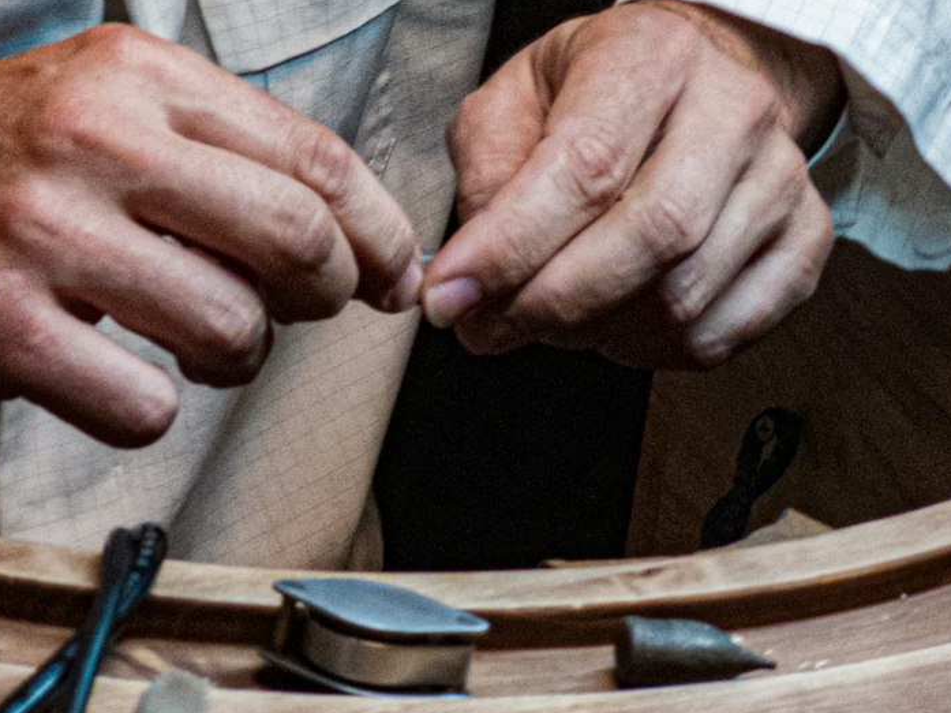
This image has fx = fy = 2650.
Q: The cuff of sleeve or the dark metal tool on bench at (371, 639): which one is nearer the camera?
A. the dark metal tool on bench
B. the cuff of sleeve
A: A. the dark metal tool on bench
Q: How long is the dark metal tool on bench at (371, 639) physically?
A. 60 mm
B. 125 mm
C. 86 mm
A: A. 60 mm
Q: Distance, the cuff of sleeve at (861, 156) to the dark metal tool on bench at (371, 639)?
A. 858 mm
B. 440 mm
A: B. 440 mm
